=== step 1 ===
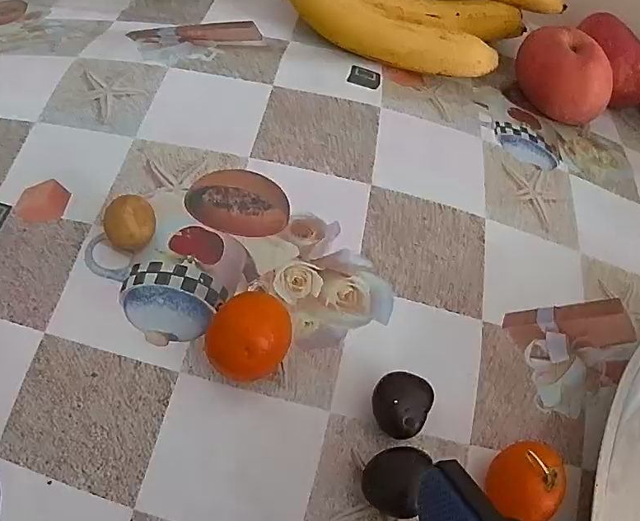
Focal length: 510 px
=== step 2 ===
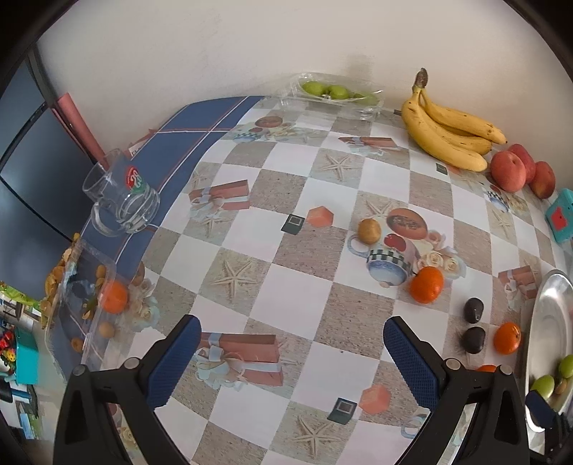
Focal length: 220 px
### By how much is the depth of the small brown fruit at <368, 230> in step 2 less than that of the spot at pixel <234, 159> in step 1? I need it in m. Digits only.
0.057

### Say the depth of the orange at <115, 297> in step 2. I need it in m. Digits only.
0.211

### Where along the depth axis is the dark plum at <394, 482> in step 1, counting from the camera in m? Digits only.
0.179

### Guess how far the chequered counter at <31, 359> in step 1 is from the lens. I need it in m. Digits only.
0.197

